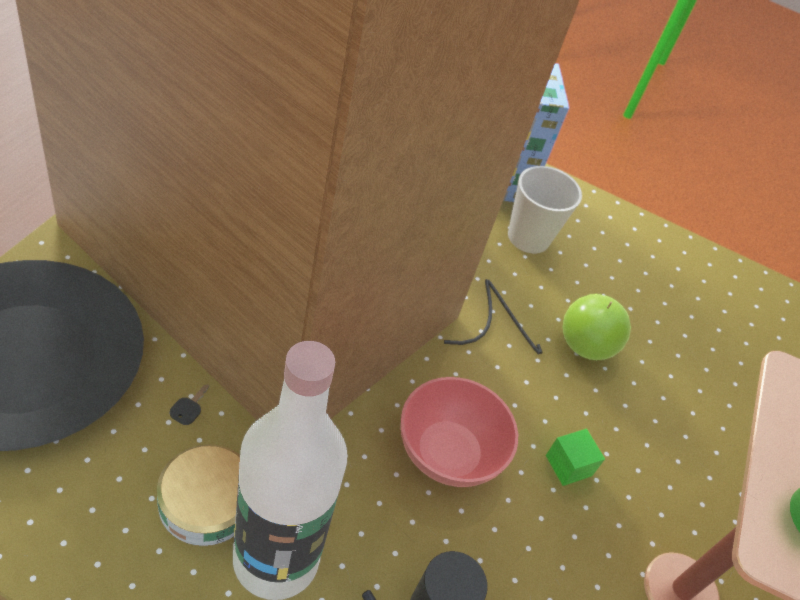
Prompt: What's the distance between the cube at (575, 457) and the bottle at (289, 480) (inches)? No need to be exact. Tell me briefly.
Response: About 14 inches apart.

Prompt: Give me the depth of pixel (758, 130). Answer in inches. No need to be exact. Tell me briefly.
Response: It's roughly 103 inches from the lens.

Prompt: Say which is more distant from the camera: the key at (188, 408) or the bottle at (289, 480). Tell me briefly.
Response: The key.

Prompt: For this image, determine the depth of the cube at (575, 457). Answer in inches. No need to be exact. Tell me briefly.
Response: It's about 32 inches away.

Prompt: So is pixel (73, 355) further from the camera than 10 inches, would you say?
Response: yes

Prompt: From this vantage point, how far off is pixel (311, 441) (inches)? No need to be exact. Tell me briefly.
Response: About 21 inches.

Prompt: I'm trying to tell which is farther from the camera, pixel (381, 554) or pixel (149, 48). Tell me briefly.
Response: Pixel (381, 554), by depth.

